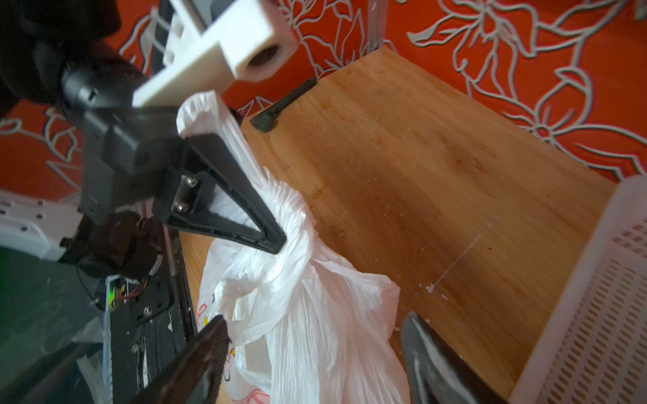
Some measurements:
**From the hand camera, give the knot near <296, 220>'s vertical offset from the gripper centerline. Use millimeters. No need to be exact.**
up: 13

**how far forward along the tool axis is the knot near <296, 220> relative to the finger tips
Use millimeters. No need to be exact.**
57

**left or right for the knot near <296, 220>**
left

